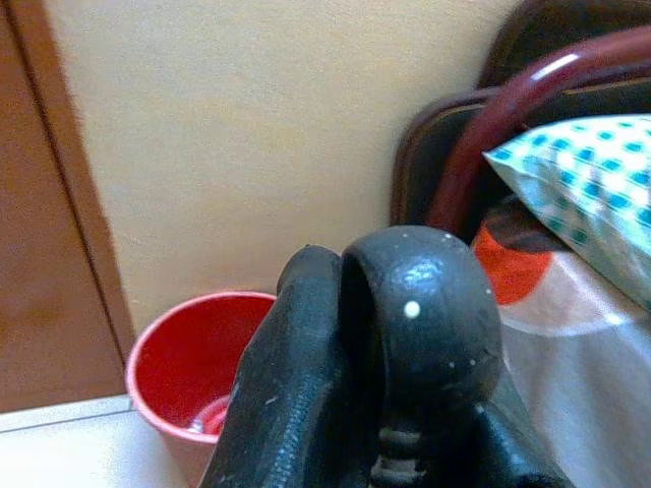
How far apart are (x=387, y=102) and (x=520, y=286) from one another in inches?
11.17

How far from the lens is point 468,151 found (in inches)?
19.65

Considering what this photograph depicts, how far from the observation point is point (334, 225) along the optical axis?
650 millimetres

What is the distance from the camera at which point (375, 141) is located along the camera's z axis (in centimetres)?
57.8

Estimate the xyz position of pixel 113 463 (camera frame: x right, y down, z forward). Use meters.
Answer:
(-0.372, 0.389, 0.710)

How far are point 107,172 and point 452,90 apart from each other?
464 mm

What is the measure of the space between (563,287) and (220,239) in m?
0.451

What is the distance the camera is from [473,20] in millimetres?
511

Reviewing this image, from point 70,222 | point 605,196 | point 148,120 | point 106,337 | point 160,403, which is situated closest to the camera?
point 605,196

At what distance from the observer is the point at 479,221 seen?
0.551 m

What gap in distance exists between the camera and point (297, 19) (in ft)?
1.527

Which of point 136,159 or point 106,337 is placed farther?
point 106,337

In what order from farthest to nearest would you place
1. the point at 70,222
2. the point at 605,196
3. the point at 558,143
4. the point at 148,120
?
the point at 70,222
the point at 148,120
the point at 558,143
the point at 605,196

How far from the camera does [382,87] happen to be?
53.5cm

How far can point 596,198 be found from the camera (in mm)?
389

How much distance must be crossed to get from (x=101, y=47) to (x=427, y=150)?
0.402 m

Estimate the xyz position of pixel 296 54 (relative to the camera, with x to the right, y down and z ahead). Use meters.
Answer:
(-0.038, -0.216, 0.487)

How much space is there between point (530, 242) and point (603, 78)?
20.9cm

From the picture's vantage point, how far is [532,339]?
447mm

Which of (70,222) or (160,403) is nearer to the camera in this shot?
(70,222)

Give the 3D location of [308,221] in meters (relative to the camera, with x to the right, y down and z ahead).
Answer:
(-0.030, -0.026, 0.635)

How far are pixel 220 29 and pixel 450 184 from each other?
0.327 metres
